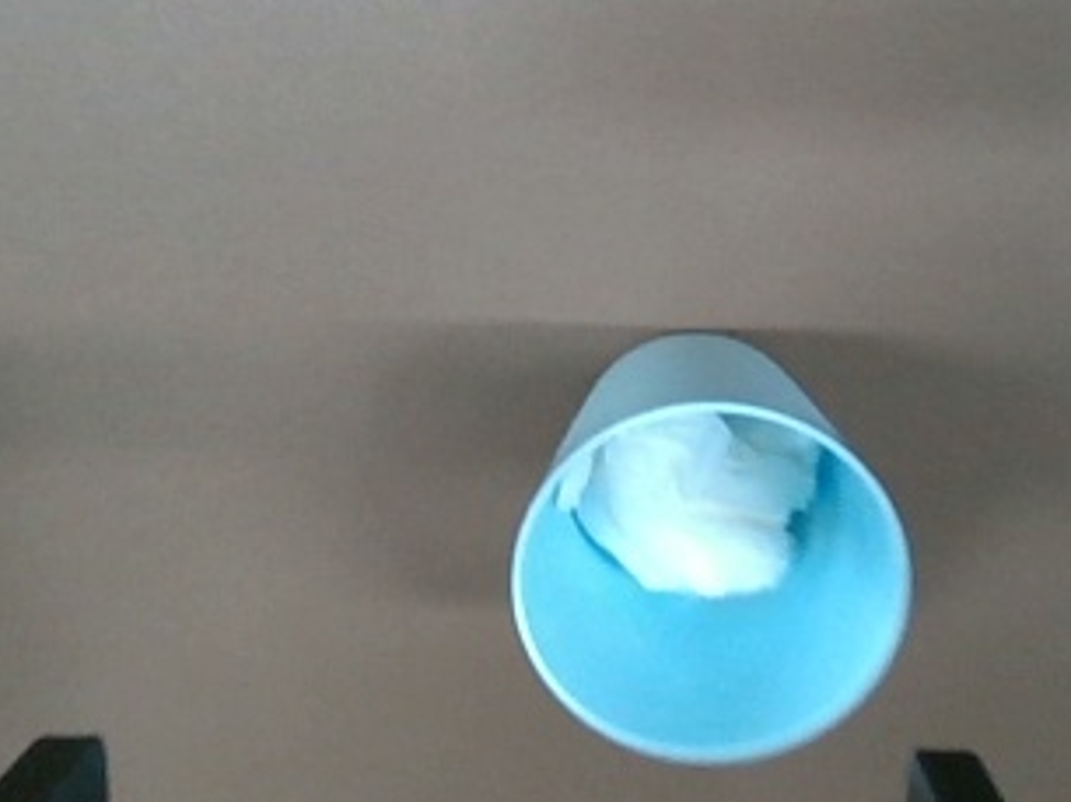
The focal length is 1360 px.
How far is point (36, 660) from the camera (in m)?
0.367
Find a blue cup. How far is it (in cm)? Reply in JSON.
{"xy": [712, 681], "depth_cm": 29.4}
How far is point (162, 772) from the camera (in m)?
0.375
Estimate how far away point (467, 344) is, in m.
0.340
